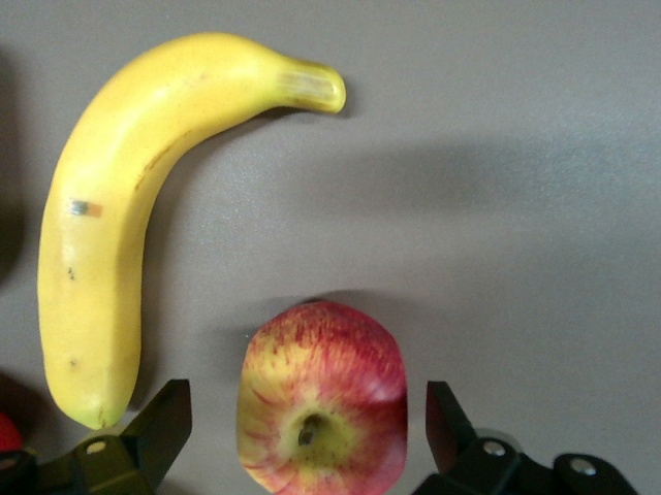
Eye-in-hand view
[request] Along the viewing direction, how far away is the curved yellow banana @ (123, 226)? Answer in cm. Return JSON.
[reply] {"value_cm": 16.1}
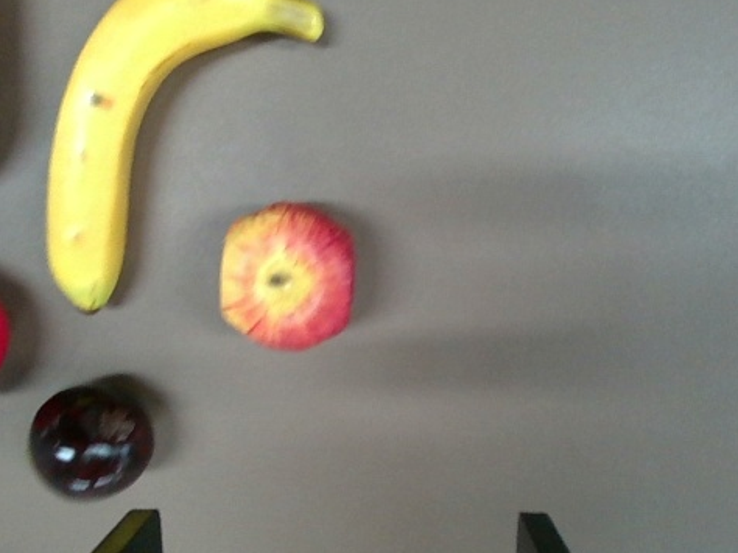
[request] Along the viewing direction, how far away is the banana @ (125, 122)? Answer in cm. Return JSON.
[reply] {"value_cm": 29.2}
